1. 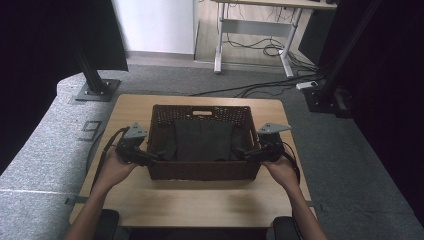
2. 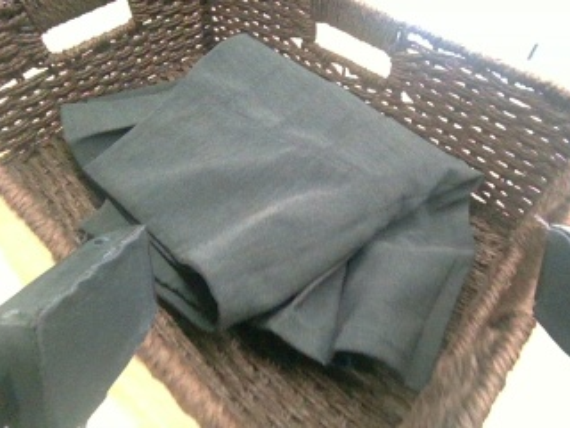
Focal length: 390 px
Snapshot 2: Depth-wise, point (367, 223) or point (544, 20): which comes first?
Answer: point (367, 223)
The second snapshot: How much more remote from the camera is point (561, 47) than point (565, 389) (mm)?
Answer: approx. 1241 mm
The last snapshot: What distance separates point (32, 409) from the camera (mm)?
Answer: approx. 58 mm
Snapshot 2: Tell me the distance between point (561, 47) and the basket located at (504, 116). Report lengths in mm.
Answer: approx. 1665 mm
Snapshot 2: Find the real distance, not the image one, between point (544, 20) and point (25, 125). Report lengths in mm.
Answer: approx. 1849 mm
